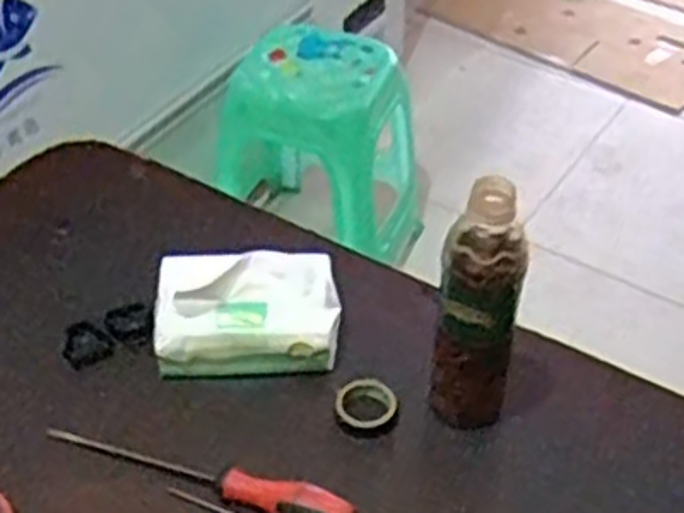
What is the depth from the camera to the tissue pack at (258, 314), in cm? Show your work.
Edges: (153, 314), (341, 314)
Real span across the view ≈ 15.2 cm
Span in pixels = 341 - 153 = 188 px
Focal length ≈ 990 px
Distance from the camera = focal length · real span / span in pixels = 990 · 15.2 / 188 = 80.0 cm
